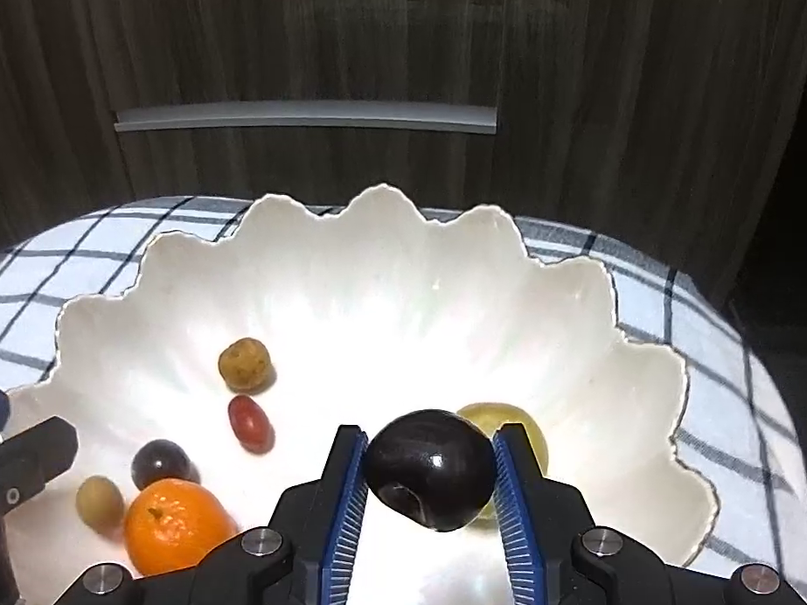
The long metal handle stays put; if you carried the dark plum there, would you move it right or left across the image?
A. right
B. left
B

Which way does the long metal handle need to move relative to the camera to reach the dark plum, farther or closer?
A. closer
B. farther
A

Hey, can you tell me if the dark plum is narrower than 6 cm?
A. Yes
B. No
A

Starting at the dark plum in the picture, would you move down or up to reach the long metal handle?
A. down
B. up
B

